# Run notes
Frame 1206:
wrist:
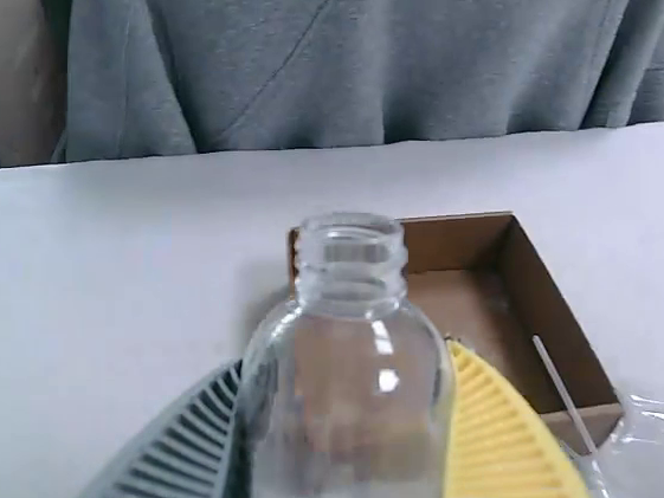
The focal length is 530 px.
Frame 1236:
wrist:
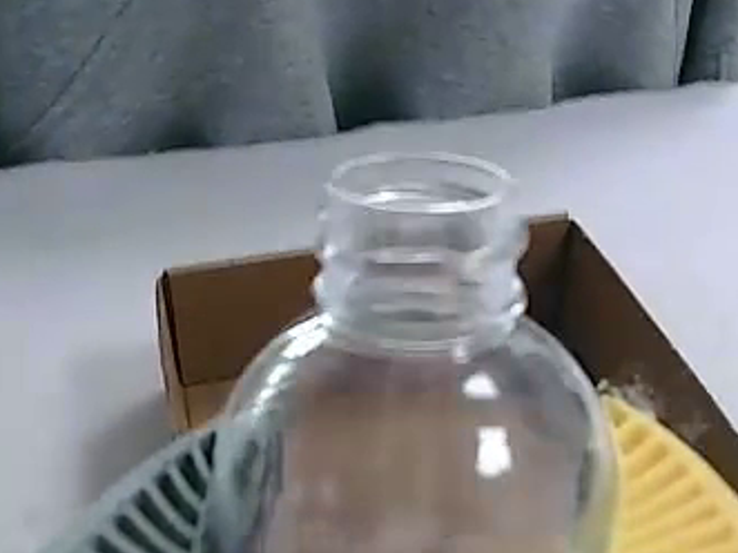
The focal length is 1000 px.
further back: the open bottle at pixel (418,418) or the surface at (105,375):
the surface at (105,375)
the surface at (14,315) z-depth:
409 mm
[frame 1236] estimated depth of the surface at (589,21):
530 mm
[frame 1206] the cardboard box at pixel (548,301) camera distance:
315 mm
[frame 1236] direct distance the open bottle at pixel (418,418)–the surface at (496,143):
416 mm
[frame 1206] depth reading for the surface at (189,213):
429 mm
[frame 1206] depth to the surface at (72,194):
448 mm
